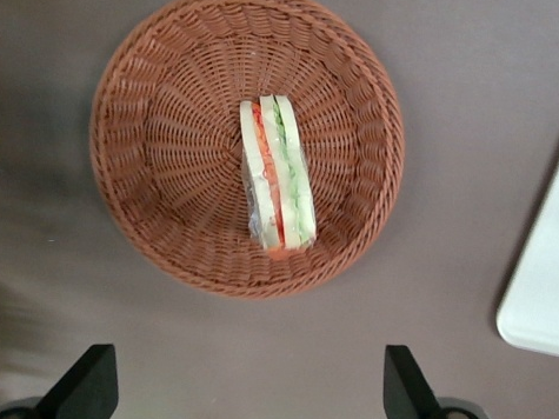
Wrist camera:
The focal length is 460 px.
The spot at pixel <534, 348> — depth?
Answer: 517 mm
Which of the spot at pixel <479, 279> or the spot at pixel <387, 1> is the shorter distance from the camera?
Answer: the spot at pixel <387, 1>
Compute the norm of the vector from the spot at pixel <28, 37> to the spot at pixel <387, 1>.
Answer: 355 mm
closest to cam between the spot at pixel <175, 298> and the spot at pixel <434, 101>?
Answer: the spot at pixel <434, 101>
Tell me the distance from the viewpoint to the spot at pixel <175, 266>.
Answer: 469 mm
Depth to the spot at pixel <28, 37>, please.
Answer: 458 mm
